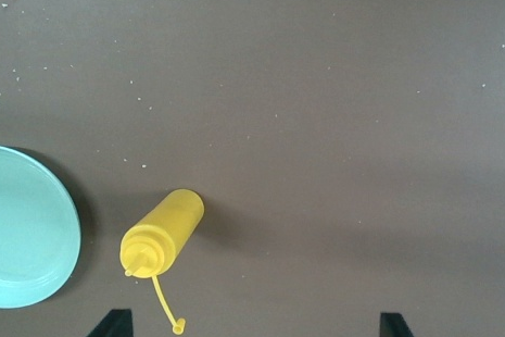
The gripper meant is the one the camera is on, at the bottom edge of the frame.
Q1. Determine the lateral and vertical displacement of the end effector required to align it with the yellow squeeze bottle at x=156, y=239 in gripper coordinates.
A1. left by 99 mm, down by 24 mm

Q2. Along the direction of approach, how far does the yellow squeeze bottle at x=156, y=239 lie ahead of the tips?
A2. 193 mm

